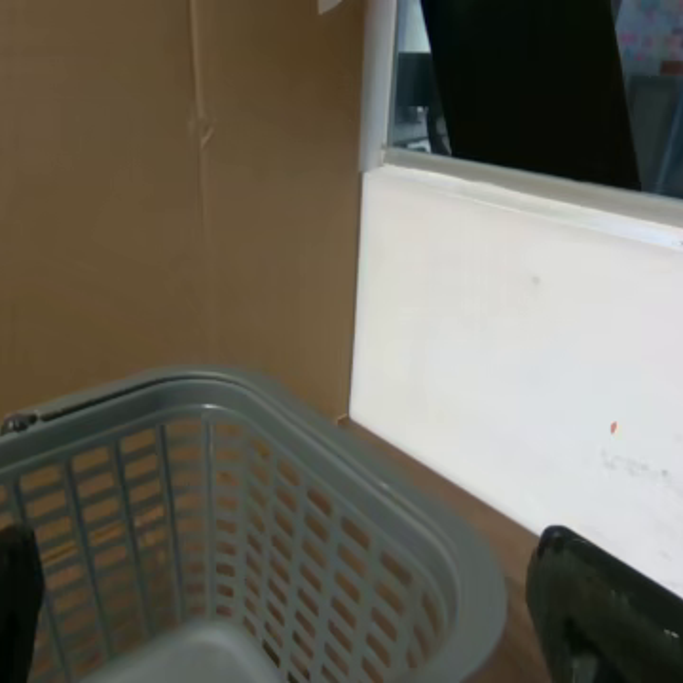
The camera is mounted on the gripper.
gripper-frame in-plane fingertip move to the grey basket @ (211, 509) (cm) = 5.6 left, 26.6 down
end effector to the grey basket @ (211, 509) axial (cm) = 31.4
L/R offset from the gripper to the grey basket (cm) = 5.6 left
